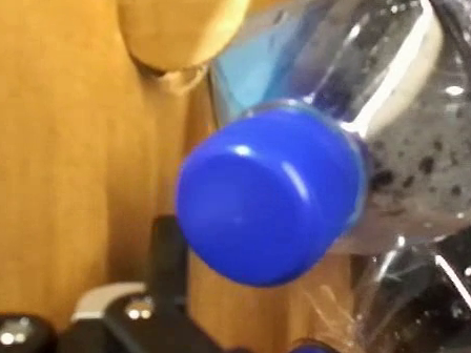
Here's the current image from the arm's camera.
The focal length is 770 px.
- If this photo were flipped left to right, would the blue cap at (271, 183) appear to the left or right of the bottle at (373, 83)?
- right
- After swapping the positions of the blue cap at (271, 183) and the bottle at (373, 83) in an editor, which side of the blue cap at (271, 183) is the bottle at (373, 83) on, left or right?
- left
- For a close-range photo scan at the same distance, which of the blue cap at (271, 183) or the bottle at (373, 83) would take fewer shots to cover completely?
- the blue cap
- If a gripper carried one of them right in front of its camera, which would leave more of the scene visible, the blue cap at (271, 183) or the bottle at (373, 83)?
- the blue cap
